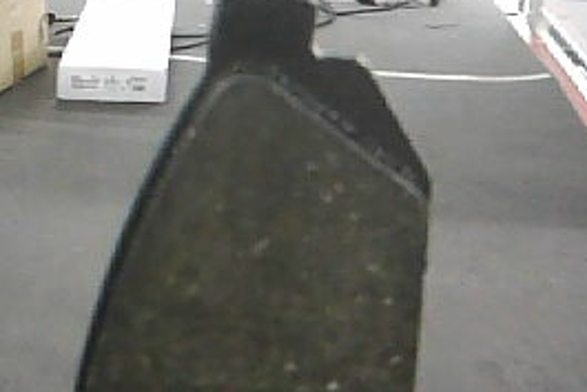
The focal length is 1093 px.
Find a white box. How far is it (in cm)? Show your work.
Position in the image: (111, 42)
Edge pixels: (66, 43), (170, 49)
Apparent span = √((170 - 66)² + (49 - 43)²) = 104 px
True span ≈ 14.4 cm
Depth = focal length · true span / apparent span = 1093 · 14.4 / 104 = 151.3 cm
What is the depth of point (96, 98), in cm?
142.3
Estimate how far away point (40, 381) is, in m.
0.734
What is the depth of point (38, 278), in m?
0.893
